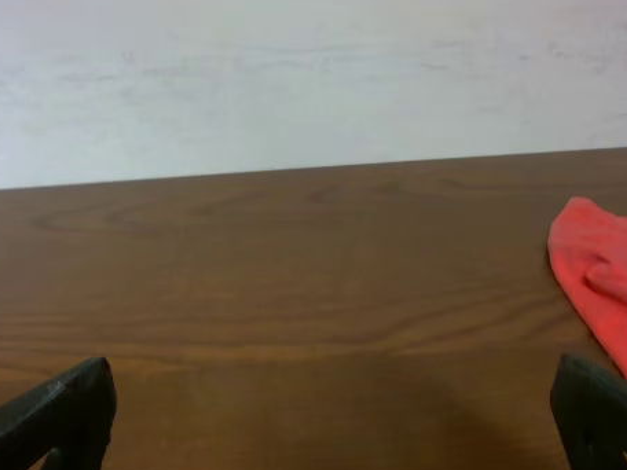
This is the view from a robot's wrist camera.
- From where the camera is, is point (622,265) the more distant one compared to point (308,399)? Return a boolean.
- true
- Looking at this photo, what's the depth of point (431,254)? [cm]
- approximately 42.2 centimeters
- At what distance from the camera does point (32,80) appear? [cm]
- approximately 54.9 centimeters
